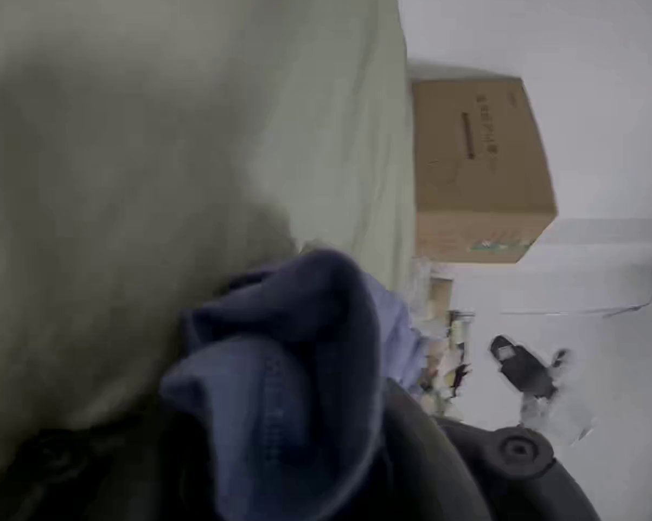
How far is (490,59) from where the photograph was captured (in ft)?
2.933

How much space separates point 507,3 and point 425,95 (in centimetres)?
53.1

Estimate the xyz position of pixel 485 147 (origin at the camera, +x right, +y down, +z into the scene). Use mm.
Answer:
(594, -381, 984)

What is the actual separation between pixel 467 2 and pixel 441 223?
75.3cm

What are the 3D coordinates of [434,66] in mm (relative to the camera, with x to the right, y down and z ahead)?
(448, -720, 986)

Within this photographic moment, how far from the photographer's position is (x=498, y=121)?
100.2cm

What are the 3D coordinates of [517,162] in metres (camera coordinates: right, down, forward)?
(0.692, -0.311, 0.932)

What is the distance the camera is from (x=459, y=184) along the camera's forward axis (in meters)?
0.968

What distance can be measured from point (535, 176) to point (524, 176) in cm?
4.2

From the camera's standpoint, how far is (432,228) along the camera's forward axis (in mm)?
1028

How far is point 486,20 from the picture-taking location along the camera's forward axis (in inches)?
29.08

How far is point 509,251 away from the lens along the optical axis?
1105 mm

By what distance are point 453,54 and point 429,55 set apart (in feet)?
0.312

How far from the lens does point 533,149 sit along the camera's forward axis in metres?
0.925

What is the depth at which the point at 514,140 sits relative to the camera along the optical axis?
95.8cm

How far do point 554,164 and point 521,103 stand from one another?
0.611 m

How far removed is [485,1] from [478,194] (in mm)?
652

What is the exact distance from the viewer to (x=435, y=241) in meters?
1.124
